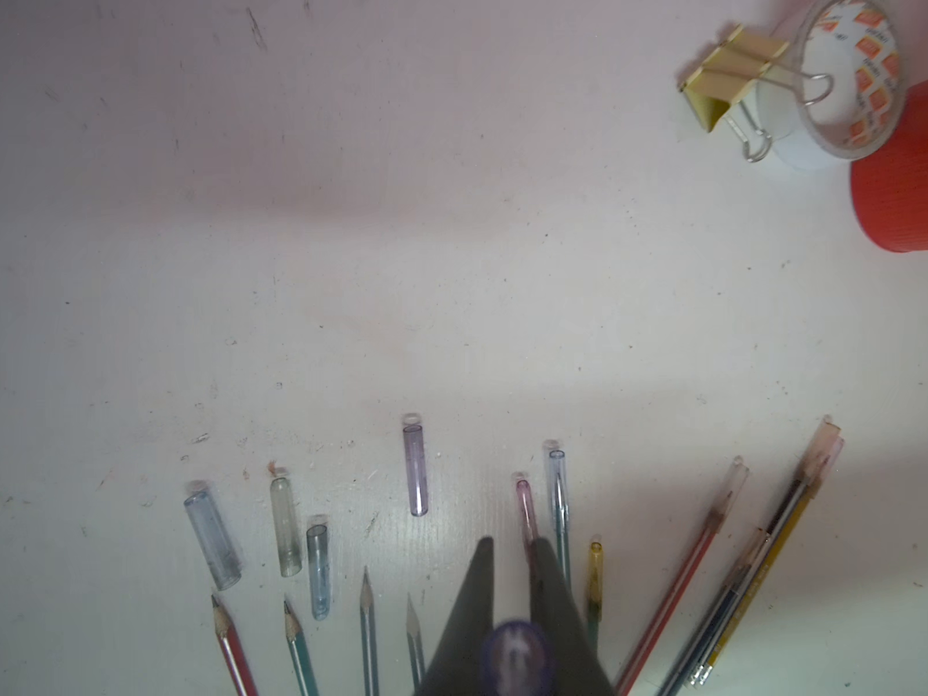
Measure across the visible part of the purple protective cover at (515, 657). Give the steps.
Physical size ≈ 1.1 cm
Edges: (483, 657), (548, 657)
Size in the image = 548 − 483 = 65 px
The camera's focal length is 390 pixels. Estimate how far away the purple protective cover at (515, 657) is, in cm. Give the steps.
Depth = focal length × physical size ÷ size in the image = 390 × 1.1 ÷ 65 = 6.6 cm
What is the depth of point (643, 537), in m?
0.263
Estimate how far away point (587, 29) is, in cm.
21.8
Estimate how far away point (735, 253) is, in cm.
25.6
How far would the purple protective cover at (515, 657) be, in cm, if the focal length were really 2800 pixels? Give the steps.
Depth = focal length × physical size ÷ size in the image = 2800 × 1.1 ÷ 65 = 47.4 cm
